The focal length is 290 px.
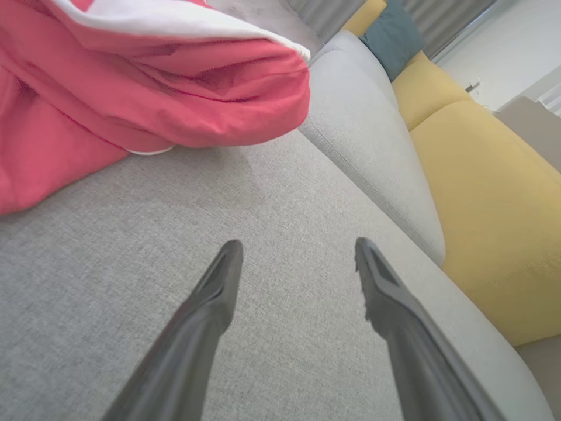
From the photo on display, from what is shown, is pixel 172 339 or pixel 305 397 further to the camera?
pixel 305 397

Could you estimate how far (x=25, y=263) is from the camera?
12.8cm

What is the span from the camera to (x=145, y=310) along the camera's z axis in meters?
0.147

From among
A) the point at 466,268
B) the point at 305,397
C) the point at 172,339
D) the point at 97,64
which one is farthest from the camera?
the point at 466,268

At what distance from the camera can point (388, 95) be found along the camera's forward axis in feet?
5.079

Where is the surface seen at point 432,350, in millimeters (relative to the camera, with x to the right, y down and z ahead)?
(34, 31, 60)

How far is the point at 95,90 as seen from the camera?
15.2 cm

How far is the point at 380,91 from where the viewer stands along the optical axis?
1.256m

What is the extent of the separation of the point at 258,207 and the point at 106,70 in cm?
13.3

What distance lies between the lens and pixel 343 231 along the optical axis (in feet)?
1.014

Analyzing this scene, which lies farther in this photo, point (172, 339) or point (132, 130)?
point (132, 130)

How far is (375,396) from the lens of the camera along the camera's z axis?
208 mm

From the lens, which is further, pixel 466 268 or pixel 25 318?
pixel 466 268

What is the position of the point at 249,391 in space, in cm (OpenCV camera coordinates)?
(-1.7, 10.2, 15.6)

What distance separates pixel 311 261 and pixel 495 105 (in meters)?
1.982

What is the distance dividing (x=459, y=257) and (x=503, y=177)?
30.3 centimetres

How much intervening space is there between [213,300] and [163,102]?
13.3 centimetres

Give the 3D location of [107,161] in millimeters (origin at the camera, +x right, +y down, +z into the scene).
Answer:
(-102, -29, 173)

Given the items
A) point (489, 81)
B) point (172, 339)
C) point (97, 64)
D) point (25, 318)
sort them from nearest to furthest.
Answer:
point (172, 339) → point (25, 318) → point (97, 64) → point (489, 81)

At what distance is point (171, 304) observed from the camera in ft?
0.512

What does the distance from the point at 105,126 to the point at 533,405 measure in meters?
0.696

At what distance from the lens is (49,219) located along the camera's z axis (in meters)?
0.143

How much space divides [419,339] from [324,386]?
5.98 inches
